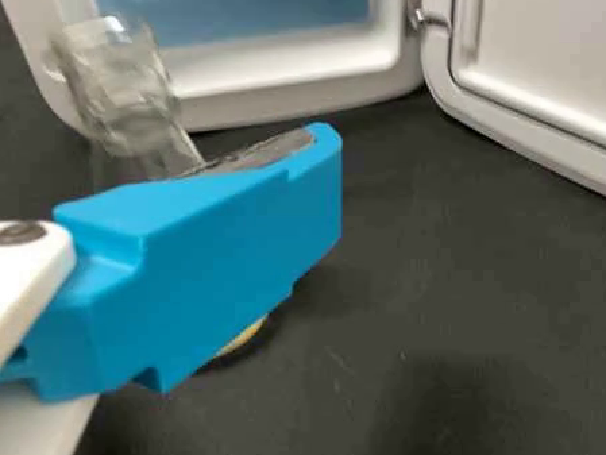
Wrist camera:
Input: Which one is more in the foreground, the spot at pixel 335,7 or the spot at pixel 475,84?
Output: the spot at pixel 475,84
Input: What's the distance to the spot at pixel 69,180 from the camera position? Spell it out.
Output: forty centimetres
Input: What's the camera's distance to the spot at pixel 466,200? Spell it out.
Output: thirty-three centimetres
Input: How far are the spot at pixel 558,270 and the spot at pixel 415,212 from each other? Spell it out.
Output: eight centimetres
